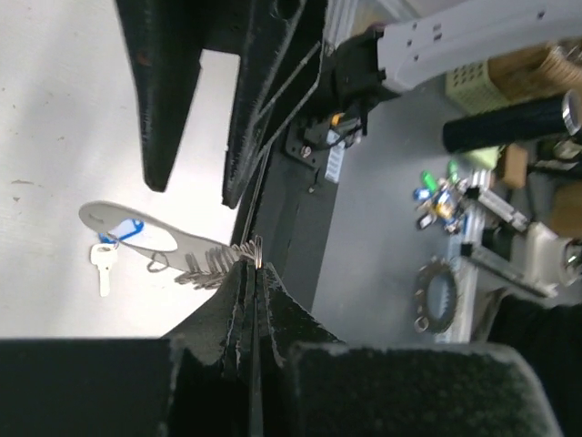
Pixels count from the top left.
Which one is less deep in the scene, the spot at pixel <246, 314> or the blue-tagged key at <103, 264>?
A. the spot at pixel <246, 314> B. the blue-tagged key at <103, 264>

A. the spot at pixel <246, 314>

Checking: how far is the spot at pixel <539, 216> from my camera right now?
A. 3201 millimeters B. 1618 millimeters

A. 3201 millimeters

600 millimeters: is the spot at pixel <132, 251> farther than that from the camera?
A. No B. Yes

A. No

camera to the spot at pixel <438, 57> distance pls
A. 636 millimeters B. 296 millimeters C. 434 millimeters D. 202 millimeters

C. 434 millimeters

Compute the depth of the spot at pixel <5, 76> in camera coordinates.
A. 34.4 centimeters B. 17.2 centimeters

A. 34.4 centimeters

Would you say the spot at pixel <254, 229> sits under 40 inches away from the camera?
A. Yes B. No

A. Yes

